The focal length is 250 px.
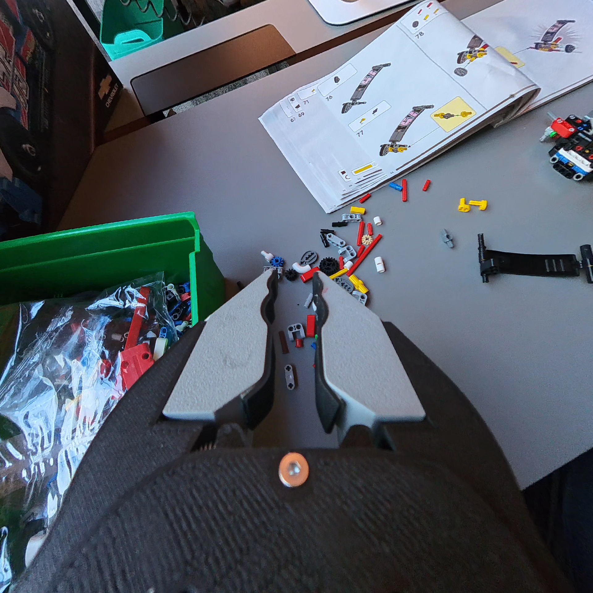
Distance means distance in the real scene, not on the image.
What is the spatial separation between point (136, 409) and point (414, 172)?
362 millimetres

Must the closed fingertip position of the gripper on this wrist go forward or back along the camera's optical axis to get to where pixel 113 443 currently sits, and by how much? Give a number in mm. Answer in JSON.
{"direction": "back", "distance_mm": 95}

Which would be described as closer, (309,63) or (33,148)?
(33,148)

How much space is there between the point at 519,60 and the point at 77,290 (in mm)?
634

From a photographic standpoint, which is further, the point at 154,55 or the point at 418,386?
the point at 154,55

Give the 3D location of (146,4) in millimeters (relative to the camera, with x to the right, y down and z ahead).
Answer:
(-733, -1427, 1216)

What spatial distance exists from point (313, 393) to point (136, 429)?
20.1 cm

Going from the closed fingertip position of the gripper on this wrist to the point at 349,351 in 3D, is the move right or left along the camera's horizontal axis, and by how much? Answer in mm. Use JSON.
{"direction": "right", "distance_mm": 18}

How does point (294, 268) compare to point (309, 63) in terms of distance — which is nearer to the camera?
point (294, 268)

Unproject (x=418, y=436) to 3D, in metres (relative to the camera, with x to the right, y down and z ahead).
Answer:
(0.029, 0.033, 0.059)

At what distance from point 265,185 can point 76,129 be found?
0.873 ft

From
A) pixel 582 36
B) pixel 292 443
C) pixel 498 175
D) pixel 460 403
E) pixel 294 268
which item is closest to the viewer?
pixel 460 403

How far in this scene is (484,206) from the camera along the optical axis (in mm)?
282

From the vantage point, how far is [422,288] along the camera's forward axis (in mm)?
266

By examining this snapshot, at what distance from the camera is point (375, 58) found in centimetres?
33.9

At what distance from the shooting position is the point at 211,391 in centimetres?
6.9

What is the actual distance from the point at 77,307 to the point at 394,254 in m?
0.322

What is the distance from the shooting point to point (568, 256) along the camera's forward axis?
0.843 ft

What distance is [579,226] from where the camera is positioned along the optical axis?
274 mm

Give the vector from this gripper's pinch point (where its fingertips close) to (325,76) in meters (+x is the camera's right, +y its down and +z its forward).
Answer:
(0.043, -0.314, 0.220)

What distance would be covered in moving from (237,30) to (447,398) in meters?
0.611

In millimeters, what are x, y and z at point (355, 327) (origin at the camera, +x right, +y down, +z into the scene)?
(22, 11, 91)

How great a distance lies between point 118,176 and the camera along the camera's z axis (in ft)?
1.124

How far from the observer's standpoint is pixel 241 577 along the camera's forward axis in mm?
38

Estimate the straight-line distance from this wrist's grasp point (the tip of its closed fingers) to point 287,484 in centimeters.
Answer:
11.6

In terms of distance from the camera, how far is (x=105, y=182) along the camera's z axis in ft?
1.118

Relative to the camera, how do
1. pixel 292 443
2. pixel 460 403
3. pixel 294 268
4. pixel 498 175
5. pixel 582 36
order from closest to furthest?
1. pixel 460 403
2. pixel 292 443
3. pixel 294 268
4. pixel 498 175
5. pixel 582 36
